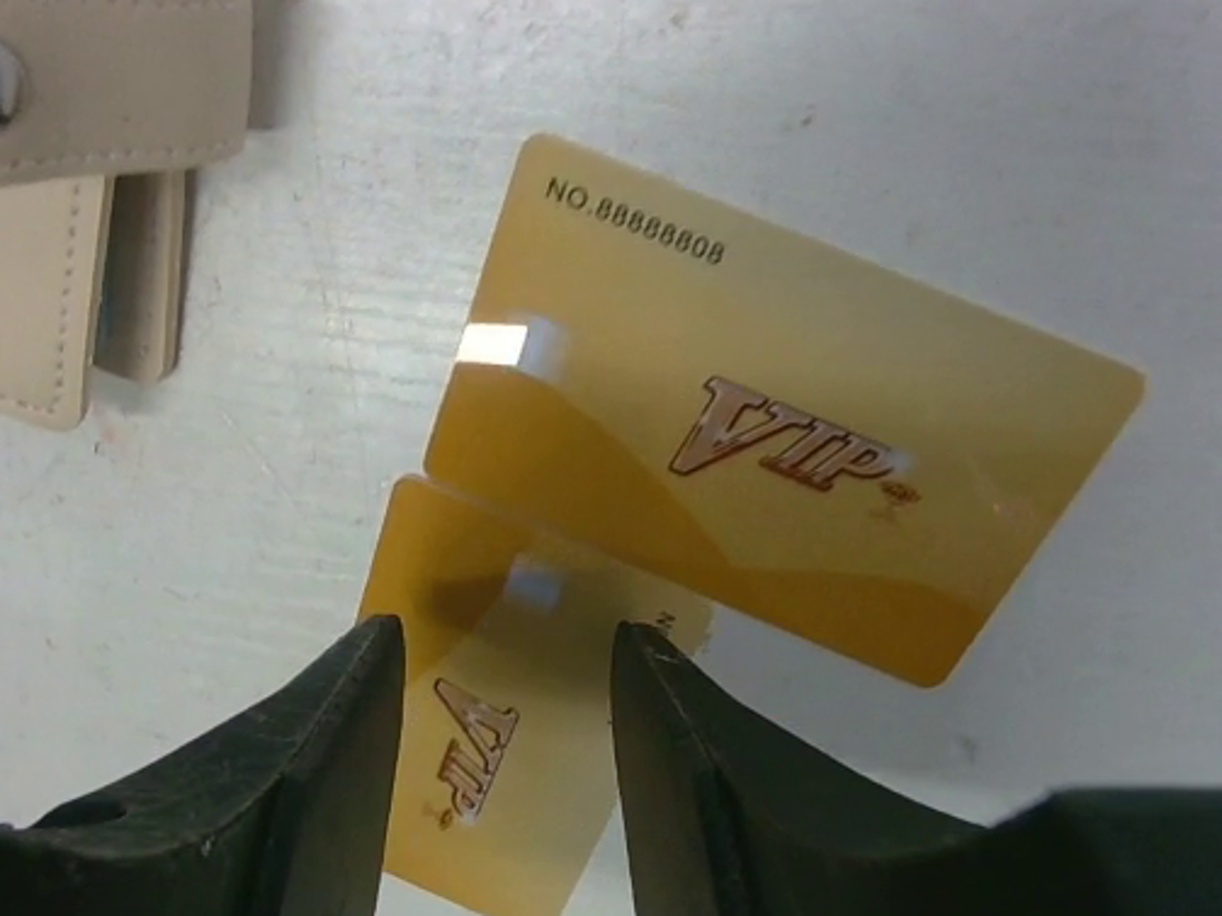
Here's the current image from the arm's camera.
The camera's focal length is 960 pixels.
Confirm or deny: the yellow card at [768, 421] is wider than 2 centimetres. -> yes
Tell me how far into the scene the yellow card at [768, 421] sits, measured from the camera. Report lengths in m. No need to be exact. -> 0.13
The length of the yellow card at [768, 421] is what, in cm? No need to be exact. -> 8
